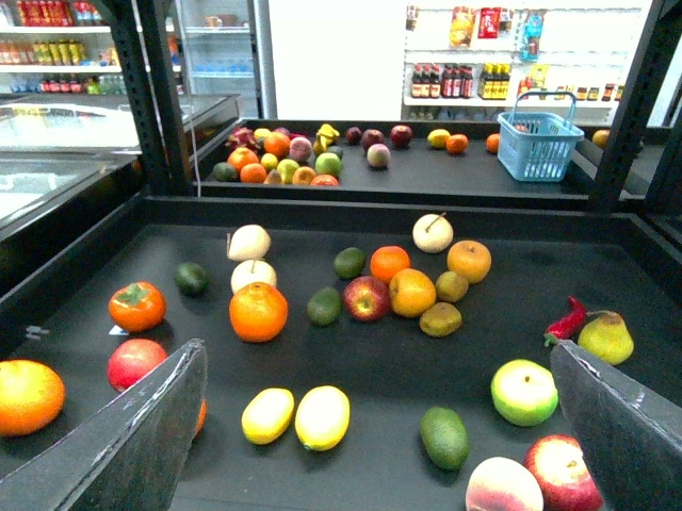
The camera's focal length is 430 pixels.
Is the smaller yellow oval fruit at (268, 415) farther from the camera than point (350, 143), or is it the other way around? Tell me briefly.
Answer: The more distant is point (350, 143).
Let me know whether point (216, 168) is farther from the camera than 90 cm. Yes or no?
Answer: yes
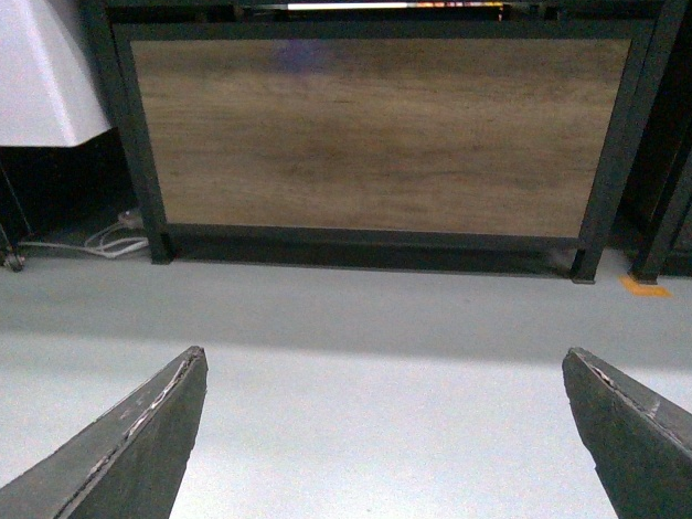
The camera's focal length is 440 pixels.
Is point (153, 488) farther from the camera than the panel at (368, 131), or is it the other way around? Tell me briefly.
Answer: The more distant is the panel at (368, 131).
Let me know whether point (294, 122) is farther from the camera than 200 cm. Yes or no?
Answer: no
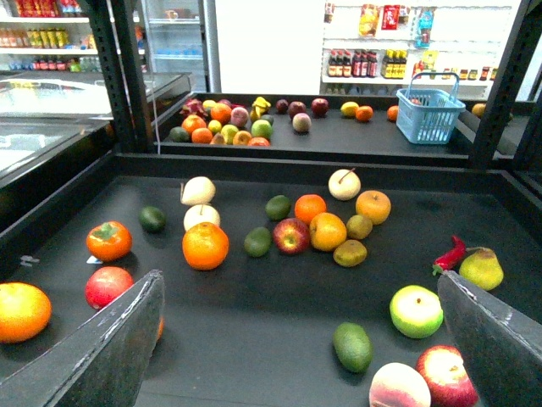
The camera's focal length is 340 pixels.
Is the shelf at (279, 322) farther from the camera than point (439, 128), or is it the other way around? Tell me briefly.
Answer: The more distant is point (439, 128).
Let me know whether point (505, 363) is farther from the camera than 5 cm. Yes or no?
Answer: yes
